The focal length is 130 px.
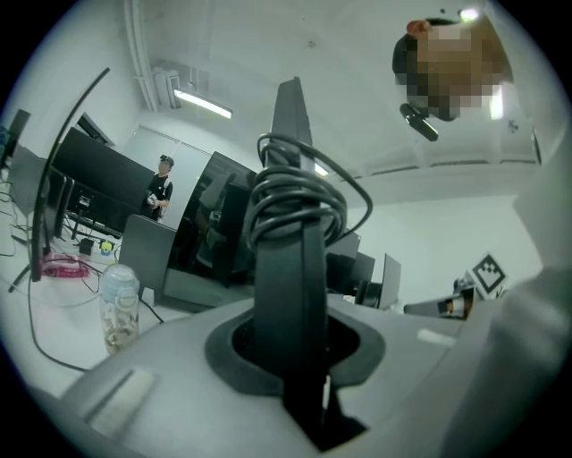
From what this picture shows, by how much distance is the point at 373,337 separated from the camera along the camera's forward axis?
47mm

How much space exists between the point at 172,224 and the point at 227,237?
2.709m

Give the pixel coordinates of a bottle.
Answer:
[117,305]

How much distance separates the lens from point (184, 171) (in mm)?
2116

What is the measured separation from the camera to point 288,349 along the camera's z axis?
0.060m

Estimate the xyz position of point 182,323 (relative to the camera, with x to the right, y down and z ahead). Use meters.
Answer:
(-0.056, 0.050, 0.051)

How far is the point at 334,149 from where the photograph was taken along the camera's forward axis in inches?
112.42

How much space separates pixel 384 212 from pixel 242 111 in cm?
355.7

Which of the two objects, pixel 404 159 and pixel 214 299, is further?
pixel 404 159

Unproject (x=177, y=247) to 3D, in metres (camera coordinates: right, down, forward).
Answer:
(-0.237, 0.040, 0.236)

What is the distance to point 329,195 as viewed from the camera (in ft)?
0.292

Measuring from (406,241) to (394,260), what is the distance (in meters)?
1.609

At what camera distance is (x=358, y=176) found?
11.621ft

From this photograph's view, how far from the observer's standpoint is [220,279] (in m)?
0.282

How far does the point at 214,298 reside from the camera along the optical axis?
0.905 feet

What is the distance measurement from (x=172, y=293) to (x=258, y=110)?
300.1 cm

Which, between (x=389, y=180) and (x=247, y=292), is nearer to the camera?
(x=247, y=292)
